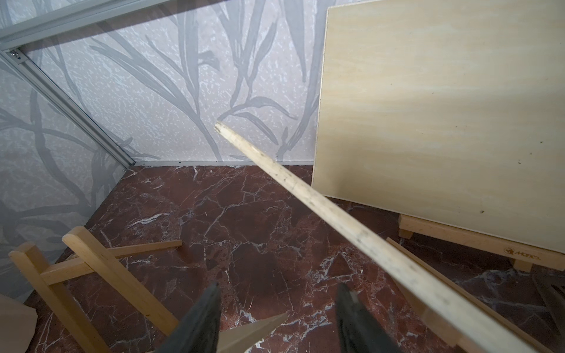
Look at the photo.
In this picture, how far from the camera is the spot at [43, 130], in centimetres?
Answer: 55.0
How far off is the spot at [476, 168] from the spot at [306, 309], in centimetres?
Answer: 33.0
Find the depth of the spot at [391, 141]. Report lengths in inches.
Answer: 12.7
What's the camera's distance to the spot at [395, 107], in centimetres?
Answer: 30.5
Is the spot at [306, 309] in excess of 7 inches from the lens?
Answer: yep
